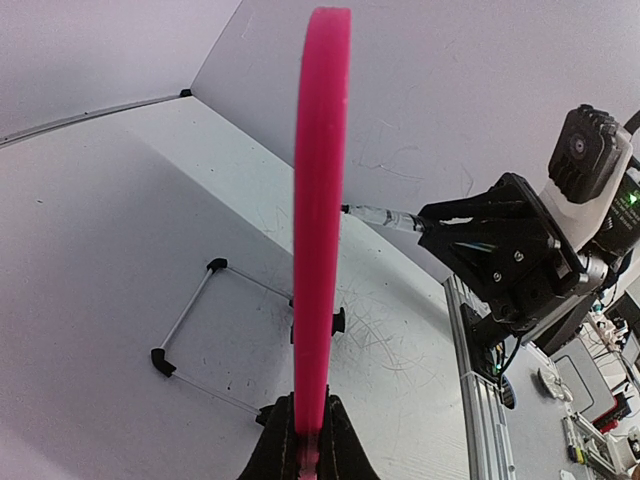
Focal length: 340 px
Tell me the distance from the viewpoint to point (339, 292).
The depth is 47.6 cm.
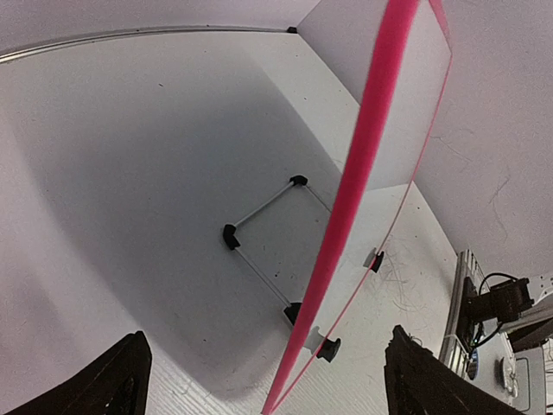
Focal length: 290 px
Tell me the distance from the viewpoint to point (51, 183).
The depth is 20.5 cm.
